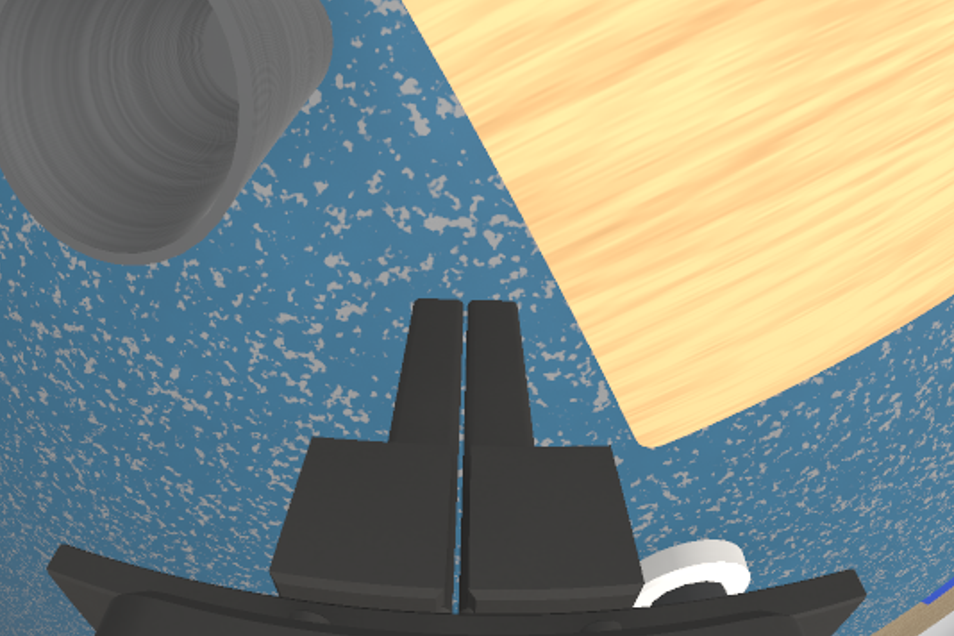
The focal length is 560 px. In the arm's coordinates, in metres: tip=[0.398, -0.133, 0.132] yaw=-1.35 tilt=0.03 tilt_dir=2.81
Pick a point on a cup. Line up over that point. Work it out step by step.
Cup: pixel (143, 84)
Spot straight below the gripper: (471, 208)
Gap right in the image ≈ -0.102 m
Gap up in the image ≈ 0.056 m
Image right, in the arm's axes = (cos(yaw), sin(yaw)) = (cos(-1.35), sin(-1.35)) = (0.219, -0.976)
Image up, in the arm's axes = (-sin(yaw), cos(yaw)) = (0.976, 0.219)
Move = gap right × image right + gap up × image up = -0.102 × (0.219, -0.976) + 0.056 × (0.976, 0.219) = (0.032, 0.112) m
Goal = tip + move = (0.398, -0.133) + (0.032, 0.112) = (0.430, -0.021) m
Distance to move = √(0.032² + 0.112²) = 0.116 m
Already lined up (within 0.02 m)? 0.116 ≥ 0.02, so no
